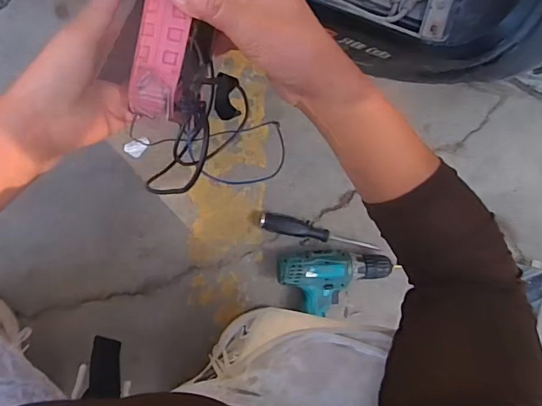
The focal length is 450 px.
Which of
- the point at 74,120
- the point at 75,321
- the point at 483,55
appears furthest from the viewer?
the point at 75,321

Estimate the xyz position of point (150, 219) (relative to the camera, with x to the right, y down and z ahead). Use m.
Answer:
(-0.192, 0.025, 0.706)

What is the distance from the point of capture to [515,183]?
0.86 metres

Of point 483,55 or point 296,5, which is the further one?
point 483,55

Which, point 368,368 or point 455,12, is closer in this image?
point 368,368

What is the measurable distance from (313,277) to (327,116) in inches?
16.89

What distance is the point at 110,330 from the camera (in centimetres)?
69.9

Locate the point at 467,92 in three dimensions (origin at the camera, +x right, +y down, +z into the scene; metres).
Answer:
(0.327, -0.185, 0.768)

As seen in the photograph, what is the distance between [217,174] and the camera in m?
0.72

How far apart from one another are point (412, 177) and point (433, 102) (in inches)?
18.54

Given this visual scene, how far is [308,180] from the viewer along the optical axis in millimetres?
757

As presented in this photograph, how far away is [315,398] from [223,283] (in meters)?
0.38

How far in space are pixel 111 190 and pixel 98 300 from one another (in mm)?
172

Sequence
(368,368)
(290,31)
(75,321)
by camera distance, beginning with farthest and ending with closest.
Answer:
(75,321) > (368,368) > (290,31)

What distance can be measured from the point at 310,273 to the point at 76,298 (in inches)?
14.24

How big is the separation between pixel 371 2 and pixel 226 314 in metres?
0.51

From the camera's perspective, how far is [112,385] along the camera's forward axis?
0.48m

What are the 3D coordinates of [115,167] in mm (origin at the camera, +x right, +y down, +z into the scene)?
(-240, -55, 682)

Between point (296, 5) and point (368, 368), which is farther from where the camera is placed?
point (368, 368)

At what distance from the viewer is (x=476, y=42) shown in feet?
1.35

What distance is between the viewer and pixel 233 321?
2.432 ft

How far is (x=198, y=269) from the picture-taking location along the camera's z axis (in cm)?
72.5

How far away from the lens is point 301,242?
76.0 cm
